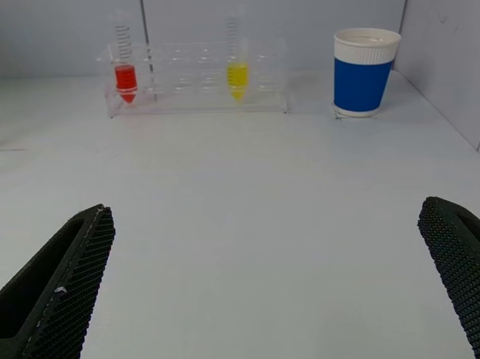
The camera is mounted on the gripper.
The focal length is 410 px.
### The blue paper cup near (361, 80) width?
6.3cm

